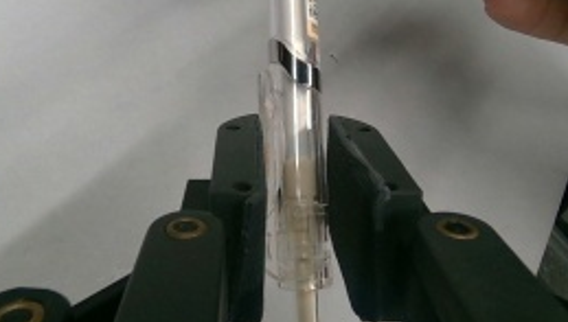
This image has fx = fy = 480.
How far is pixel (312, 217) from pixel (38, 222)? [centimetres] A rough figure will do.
8 centimeters.
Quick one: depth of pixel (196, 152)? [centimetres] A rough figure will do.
15 centimeters.
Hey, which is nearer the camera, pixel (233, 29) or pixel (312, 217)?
Pixel (312, 217).
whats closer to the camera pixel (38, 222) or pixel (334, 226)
Pixel (334, 226).
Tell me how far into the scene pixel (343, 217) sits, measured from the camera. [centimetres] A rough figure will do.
9 centimeters.
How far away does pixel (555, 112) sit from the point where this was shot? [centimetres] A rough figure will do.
27 centimeters.
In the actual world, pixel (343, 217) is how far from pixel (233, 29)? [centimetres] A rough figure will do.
11 centimeters.
